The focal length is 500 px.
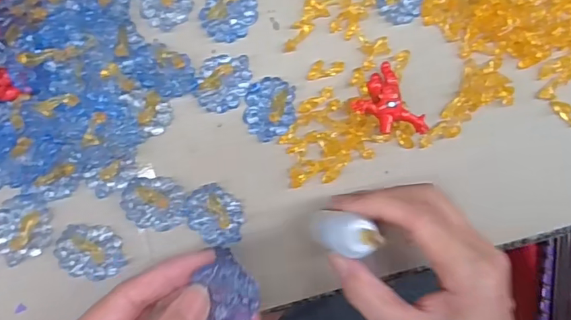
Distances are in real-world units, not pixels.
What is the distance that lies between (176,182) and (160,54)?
0.252 feet

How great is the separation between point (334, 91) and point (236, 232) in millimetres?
108

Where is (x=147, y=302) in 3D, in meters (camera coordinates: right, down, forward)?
(-0.065, 0.068, 0.238)

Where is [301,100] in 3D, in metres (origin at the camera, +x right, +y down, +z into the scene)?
(0.010, -0.038, 0.317)

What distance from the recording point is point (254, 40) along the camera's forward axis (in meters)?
0.313

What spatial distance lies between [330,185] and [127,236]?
126mm

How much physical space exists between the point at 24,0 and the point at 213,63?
0.365 ft

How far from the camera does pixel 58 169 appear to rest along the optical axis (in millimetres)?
284

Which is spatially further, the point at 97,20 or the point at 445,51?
the point at 445,51

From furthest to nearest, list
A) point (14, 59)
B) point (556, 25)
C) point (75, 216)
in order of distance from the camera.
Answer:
point (556, 25) > point (75, 216) > point (14, 59)

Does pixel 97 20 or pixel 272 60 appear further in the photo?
pixel 272 60

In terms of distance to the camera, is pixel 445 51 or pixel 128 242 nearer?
pixel 128 242

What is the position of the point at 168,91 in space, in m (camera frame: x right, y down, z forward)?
(-0.068, -0.040, 0.293)

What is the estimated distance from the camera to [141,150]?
0.994 feet

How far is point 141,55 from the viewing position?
29.3 cm

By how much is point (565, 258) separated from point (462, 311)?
1.317ft

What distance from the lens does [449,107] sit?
32.6 centimetres

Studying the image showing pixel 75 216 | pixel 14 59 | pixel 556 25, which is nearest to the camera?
pixel 14 59

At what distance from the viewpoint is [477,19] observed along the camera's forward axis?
323mm

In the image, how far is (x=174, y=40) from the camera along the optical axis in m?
0.306

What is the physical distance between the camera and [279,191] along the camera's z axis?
0.310 metres

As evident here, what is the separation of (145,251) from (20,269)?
0.229ft

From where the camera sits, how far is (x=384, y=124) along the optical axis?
1.017 feet
